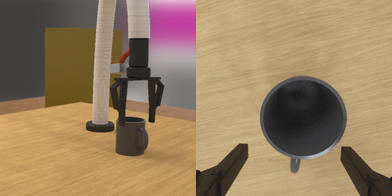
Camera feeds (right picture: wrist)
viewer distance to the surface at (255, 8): 0.18 meters
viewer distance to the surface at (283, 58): 0.19 meters
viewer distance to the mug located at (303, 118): 0.20 meters
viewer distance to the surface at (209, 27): 0.18 meters
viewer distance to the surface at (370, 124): 0.20 meters
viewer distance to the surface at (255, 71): 0.19 meters
